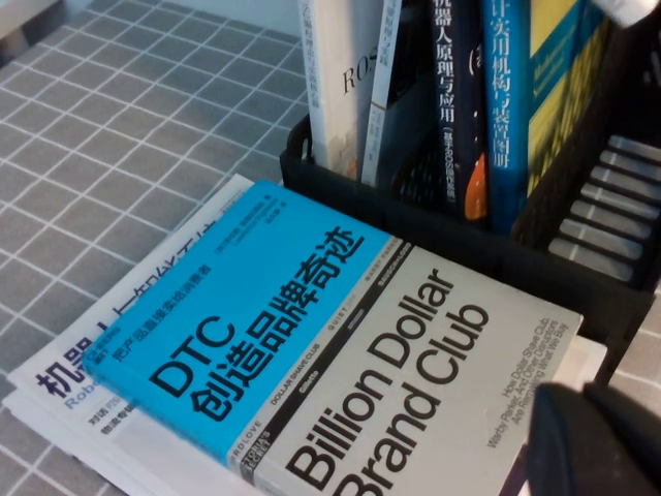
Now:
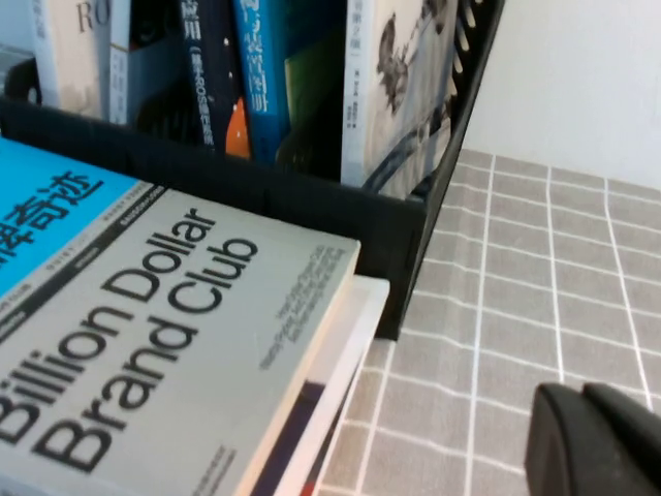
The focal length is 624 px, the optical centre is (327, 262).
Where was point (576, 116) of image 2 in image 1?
out of view
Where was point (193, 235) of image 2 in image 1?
[435, 299]
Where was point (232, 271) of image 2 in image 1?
[467, 341]
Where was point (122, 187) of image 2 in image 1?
[378, 244]
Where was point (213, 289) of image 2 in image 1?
[451, 359]
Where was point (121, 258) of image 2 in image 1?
[380, 321]
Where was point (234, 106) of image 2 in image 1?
[476, 162]
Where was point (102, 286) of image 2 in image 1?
[368, 349]
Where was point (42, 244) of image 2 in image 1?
[323, 303]
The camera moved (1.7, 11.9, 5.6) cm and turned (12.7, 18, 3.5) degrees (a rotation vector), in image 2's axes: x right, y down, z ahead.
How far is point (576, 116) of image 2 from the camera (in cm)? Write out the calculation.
Match in image 1: out of view, so can't triangulate
Depth ~ 54.2 cm
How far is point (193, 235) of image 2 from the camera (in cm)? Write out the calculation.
Match in image 1: (435, 299)
Lens distortion: small
Without the rotation = (435, 299) rotated by (-12.7, -18, -3.5) degrees = (243, 442)
Shift in y = 442 - 235 = 207 px
Pixels from centre = 442 - 262 = 180 px
Depth = (focal length * move down - pixels from centre * move ahead) / shift = (624 * 11.9 - 180 * 5.6) / 207 = (7425.6 - 1008) / 207 = 6417.6 / 207 = 31.0 cm
